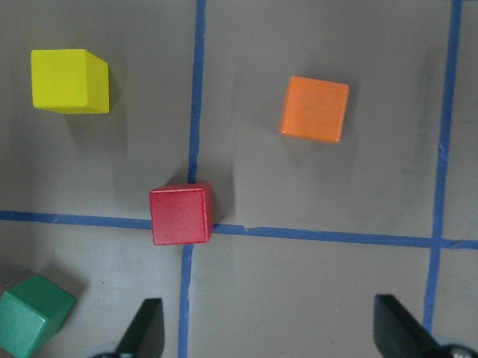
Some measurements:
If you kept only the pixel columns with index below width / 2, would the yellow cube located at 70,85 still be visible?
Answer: Yes
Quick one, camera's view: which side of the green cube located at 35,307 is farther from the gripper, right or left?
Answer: Left
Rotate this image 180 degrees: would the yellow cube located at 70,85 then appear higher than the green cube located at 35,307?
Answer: No
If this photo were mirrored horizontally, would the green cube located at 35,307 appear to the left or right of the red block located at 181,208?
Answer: Right
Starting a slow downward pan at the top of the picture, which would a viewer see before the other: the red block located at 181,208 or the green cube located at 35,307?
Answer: The red block
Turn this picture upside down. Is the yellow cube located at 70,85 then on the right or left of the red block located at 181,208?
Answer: Right
